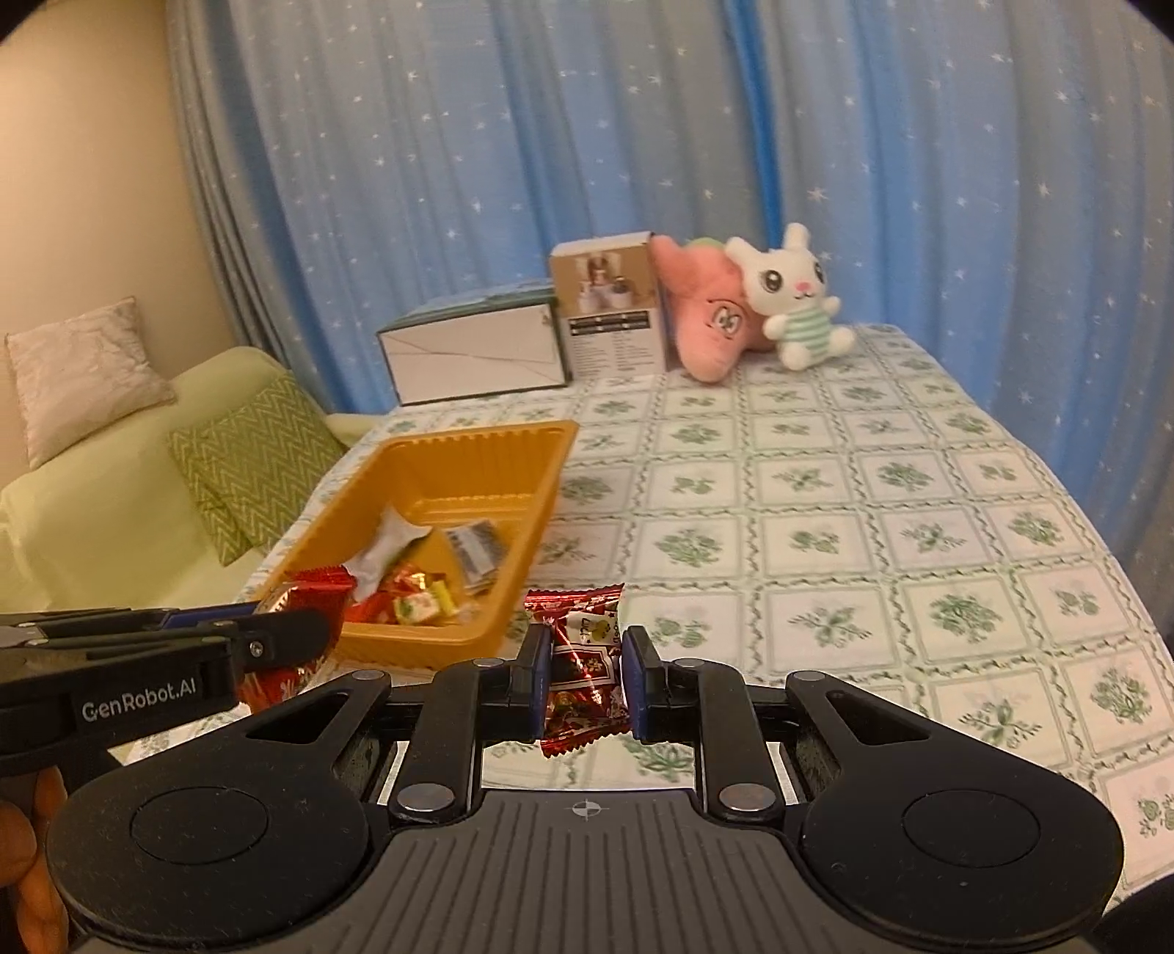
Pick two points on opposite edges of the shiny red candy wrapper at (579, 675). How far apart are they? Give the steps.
Real size ≈ 4.2 cm
Edge pixels: (573, 591), (584, 745)
Size in pixels = √((584 - 573)² + (745 - 591)²) = 154 px
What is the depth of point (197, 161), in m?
1.092
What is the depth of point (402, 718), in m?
0.084
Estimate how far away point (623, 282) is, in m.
0.668
